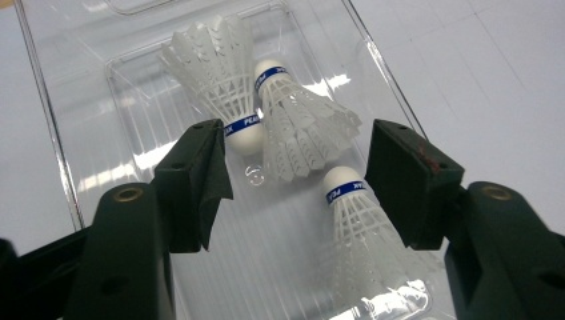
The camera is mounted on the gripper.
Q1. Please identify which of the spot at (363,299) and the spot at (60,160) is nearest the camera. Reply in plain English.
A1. It's the spot at (363,299).

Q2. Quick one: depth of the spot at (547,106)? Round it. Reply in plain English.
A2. I'd estimate 22 cm.

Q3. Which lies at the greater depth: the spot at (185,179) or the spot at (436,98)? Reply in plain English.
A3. The spot at (436,98) is the more distant one.

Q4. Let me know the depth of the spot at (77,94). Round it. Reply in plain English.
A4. 22 cm from the camera.

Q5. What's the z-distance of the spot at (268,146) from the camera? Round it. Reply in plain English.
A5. Close to 18 cm.

